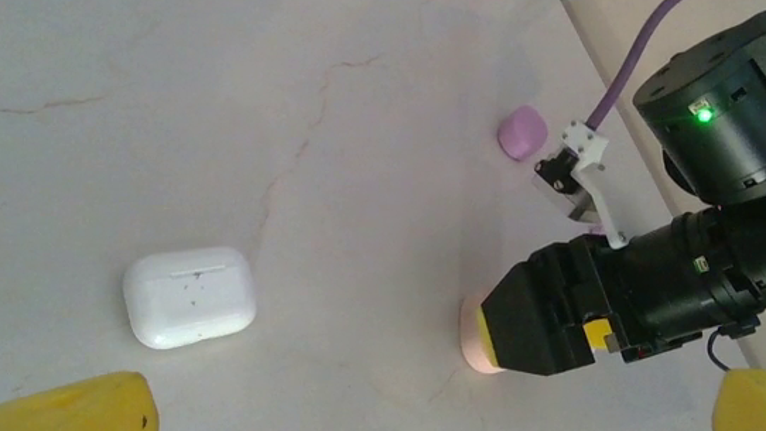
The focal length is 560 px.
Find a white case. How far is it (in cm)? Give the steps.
Pixel: (190, 296)
Opposite edges: (126, 310), (252, 280)
Size in pixels = sqrt((252 - 126)^2 + (310 - 280)^2) = 130 px
Physical size: about 5.8 cm
Depth = focal length * physical size / size in pixels = 560 * 5.8 / 130 = 25.0 cm
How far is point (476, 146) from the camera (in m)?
0.499
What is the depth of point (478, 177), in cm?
47.8
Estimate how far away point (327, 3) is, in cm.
45.5
